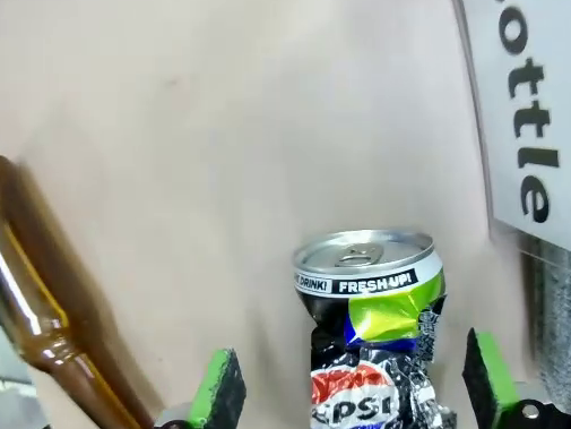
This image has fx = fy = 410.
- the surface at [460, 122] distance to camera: 16 cm
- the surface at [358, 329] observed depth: 13 cm
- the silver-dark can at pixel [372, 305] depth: 13 cm
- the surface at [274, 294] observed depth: 19 cm
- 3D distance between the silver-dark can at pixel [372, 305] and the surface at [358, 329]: 1 cm
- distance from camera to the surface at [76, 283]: 21 cm
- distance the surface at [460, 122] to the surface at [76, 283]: 22 cm
